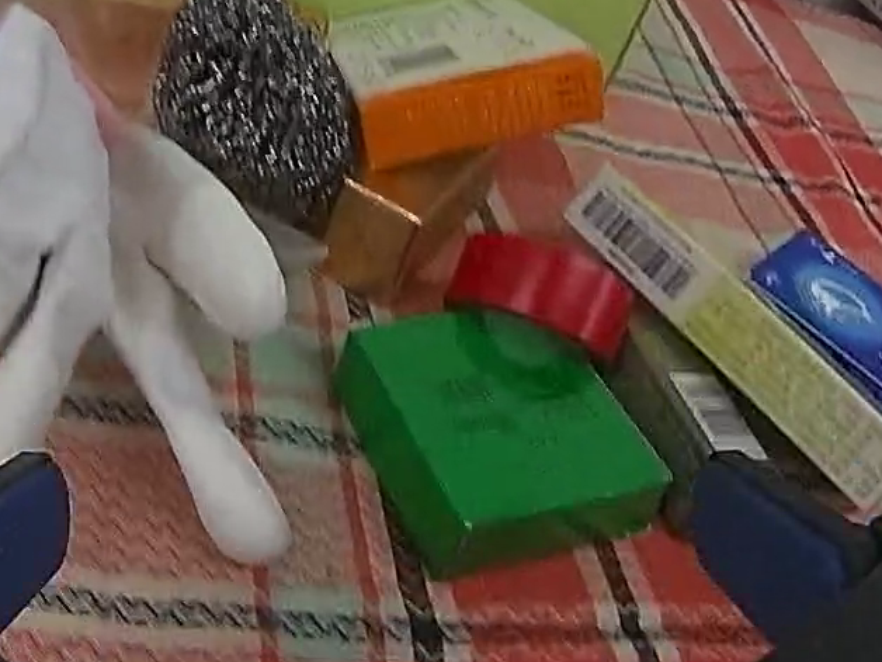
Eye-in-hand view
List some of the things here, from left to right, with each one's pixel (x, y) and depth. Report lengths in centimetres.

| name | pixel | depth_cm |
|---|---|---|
| brown cardboard box | [384, 228] | 26.4 |
| green box | [490, 439] | 22.0 |
| red tape roll | [561, 288] | 24.3 |

